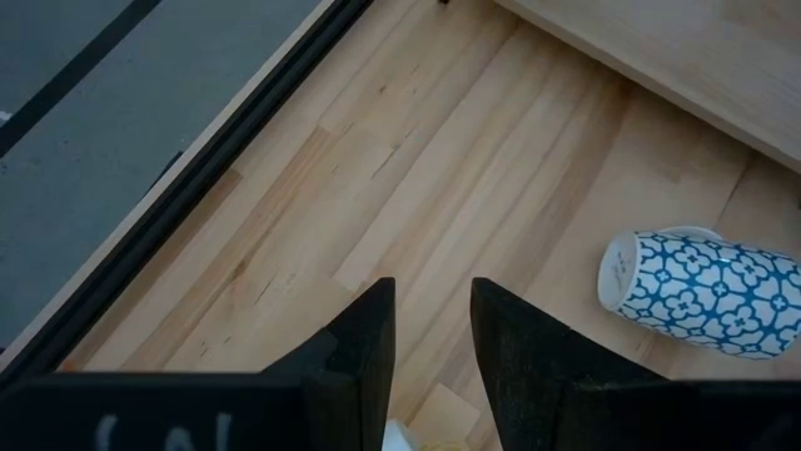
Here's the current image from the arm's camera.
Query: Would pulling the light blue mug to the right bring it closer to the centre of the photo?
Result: no
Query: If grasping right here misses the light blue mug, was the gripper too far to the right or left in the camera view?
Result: left
